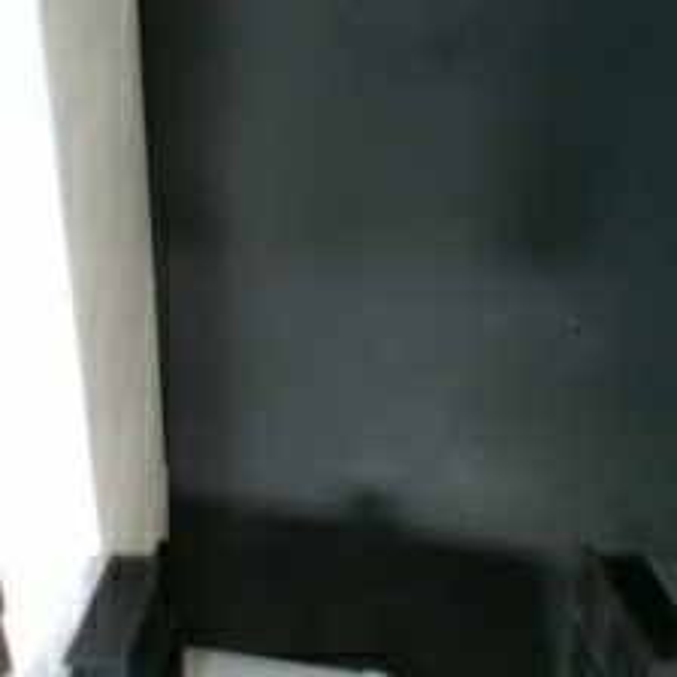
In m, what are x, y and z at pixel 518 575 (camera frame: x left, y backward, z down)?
(-0.045, -0.124, 0.035)

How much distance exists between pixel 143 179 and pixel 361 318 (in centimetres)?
4.7

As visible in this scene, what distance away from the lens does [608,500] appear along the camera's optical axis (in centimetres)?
11.6

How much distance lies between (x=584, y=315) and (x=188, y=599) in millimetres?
108

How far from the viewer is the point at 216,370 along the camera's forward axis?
0.111 metres

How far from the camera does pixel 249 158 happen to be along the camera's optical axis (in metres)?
0.096

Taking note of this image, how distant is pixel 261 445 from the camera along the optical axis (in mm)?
117

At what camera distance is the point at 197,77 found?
92 mm

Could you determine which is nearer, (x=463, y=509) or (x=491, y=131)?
(x=491, y=131)

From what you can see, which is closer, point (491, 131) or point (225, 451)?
point (491, 131)

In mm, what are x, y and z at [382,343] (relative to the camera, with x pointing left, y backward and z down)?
(-9, -107, 1)

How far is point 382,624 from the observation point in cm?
13.2

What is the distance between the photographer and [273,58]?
0.297 ft

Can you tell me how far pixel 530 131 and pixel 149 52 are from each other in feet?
0.240

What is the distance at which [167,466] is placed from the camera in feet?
0.393

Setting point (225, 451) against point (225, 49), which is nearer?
point (225, 49)

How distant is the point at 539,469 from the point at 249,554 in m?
0.074

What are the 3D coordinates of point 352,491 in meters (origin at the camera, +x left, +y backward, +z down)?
(-0.002, -0.119, 0.022)

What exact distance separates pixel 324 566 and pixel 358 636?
0.017 metres

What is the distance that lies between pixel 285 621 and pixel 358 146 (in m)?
0.079

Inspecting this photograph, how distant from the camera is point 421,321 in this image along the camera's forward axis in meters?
0.105
